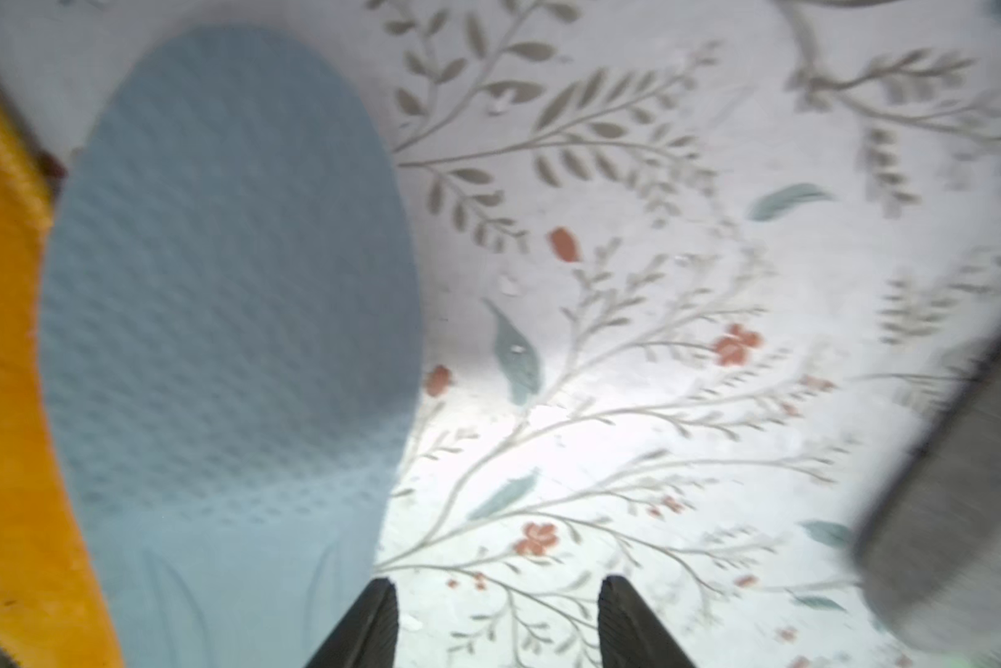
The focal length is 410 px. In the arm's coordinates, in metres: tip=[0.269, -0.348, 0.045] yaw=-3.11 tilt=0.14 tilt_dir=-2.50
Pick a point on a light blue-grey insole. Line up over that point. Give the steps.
Light blue-grey insole: at (233, 287)
Spot straight below the gripper: (495, 483)
Gap right in the image ≈ -0.062 m
Gap up in the image ≈ 0.062 m
Image right, in the arm's axes = (cos(yaw), sin(yaw)) = (cos(-3.11), sin(-3.11)) = (-1.000, -0.032)
Image up, in the arm's axes = (-sin(yaw), cos(yaw)) = (0.032, -1.000)
Move = gap right × image right + gap up × image up = -0.062 × (-1.000, -0.032) + 0.062 × (0.032, -1.000) = (0.064, -0.060) m
Target = tip + move = (0.269, -0.348) + (0.064, -0.060) = (0.333, -0.408) m
Length of the move = √(0.064² + (-0.060)²) = 0.088 m
Lined up before moving (within 0.02 m)? 0.088 ≥ 0.02, so no
